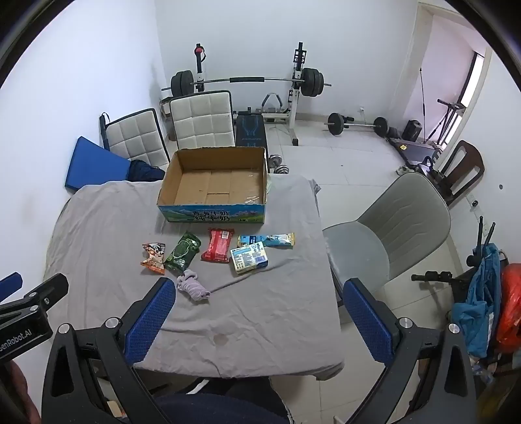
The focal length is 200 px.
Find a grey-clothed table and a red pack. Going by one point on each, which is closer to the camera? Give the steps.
Grey-clothed table: pixel (260, 310), depth ~ 41.2 cm
Red pack: pixel (217, 249), depth ~ 47.3 cm
Depths: 41.2 < 47.3
Closer: grey-clothed table
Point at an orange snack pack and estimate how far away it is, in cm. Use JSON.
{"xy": [153, 258], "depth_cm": 43.3}
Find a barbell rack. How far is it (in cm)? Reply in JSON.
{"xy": [247, 79], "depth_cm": 145.1}
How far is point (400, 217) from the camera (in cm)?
67.7
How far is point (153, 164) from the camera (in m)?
1.021
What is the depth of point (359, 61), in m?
1.402
